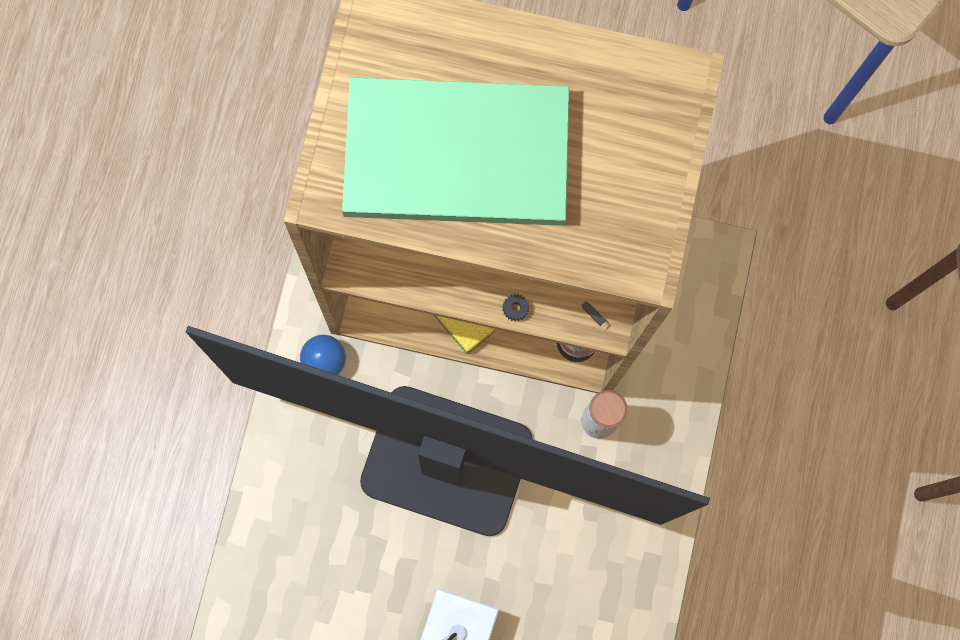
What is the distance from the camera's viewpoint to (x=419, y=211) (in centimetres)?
156.1

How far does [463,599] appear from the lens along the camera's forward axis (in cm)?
207.6

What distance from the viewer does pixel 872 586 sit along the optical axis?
287.9cm

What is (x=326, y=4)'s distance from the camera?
3085 mm

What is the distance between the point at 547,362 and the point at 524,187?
65.8cm

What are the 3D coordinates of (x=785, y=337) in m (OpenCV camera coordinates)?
(0.605, 0.035, 2.970)

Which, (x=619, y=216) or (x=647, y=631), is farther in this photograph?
(x=647, y=631)

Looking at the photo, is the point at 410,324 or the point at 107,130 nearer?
the point at 410,324

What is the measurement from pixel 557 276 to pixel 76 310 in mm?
1633

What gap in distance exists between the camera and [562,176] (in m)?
1.571

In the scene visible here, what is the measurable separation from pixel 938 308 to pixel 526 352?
116.0 centimetres

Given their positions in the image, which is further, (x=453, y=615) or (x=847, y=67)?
(x=847, y=67)

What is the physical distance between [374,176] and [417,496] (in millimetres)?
713

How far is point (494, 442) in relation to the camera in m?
1.742

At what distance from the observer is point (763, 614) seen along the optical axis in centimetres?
286.4

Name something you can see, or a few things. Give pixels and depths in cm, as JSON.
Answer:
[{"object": "can", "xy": [604, 414], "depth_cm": 205.8}, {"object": "ball", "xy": [324, 354], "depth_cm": 213.4}]

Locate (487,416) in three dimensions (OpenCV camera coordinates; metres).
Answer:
(0.011, 0.140, 2.179)

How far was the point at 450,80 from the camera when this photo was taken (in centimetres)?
161.3
